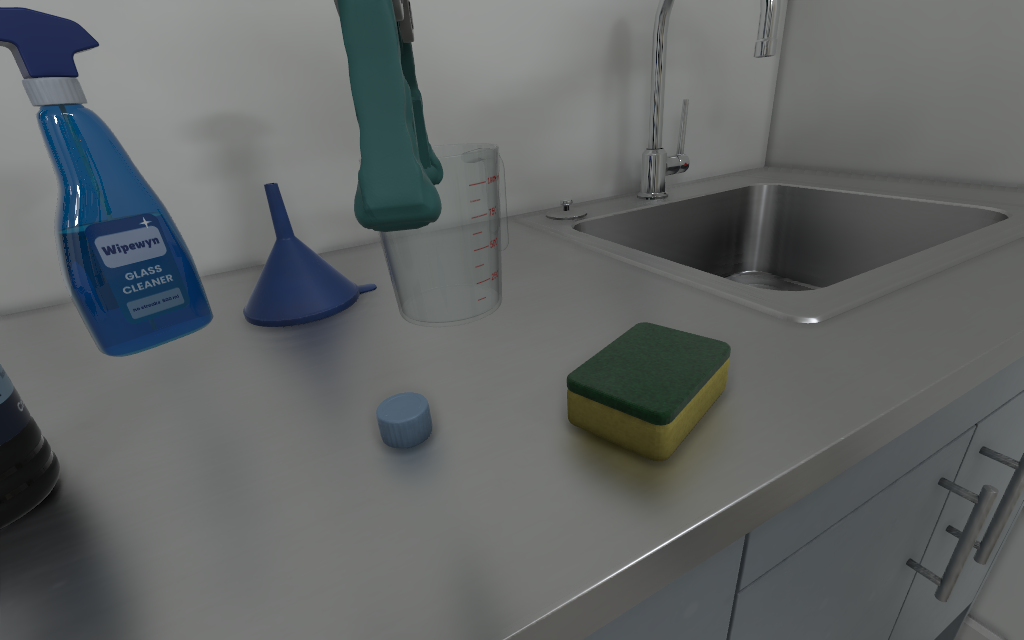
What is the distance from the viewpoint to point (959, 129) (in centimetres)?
76.9

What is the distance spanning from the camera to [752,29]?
927 mm

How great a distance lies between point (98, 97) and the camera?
52.6 cm

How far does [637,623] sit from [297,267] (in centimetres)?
41.5

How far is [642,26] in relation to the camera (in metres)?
0.81

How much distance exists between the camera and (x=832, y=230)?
81.5cm

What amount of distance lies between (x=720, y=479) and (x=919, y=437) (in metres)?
0.34

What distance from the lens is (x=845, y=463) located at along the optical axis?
27.3cm

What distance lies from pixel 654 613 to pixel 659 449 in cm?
14.0

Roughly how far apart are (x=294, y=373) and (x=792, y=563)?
0.44 meters

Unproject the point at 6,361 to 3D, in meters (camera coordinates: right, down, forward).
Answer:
(-0.460, 0.038, 0.433)

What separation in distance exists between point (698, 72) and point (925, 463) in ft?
2.45

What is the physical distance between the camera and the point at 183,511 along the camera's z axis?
0.812ft

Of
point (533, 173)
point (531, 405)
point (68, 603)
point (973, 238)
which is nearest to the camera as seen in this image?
point (68, 603)

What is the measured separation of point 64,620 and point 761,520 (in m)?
0.32

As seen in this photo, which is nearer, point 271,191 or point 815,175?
point 271,191

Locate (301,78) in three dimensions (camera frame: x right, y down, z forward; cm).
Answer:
(-26.9, -30.9, 60.8)

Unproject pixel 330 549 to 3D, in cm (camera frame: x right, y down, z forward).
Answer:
(-8.4, 10.6, 21.9)

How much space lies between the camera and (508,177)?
79.0 cm

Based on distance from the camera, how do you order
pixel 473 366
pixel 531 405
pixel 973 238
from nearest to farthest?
1. pixel 531 405
2. pixel 473 366
3. pixel 973 238

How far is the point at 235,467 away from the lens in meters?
0.28

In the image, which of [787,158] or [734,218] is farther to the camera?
[787,158]

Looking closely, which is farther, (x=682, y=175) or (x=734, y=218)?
(x=682, y=175)
